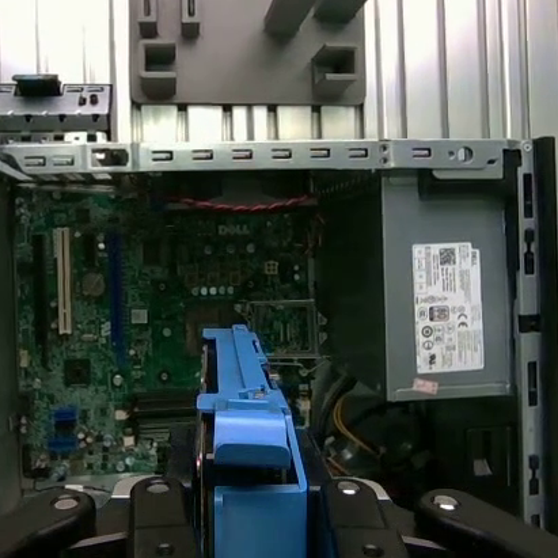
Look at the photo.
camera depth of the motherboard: 17.5 inches
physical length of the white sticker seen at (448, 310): 3.0 inches
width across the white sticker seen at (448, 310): 1.6 inches
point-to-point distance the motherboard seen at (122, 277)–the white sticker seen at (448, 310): 9.8 inches
